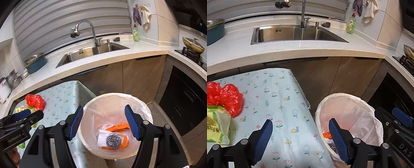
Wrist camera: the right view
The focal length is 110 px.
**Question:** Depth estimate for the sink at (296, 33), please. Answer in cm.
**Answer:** 81.4 cm.

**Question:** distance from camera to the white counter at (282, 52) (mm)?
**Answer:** 384 mm.

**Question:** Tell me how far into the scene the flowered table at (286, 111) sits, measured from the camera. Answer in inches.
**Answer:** 10.3 in.

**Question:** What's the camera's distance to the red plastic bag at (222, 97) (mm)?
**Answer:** 199 mm.

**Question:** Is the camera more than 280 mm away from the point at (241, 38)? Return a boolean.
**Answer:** True

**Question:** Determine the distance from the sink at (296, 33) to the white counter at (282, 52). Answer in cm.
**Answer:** 52.5 cm.

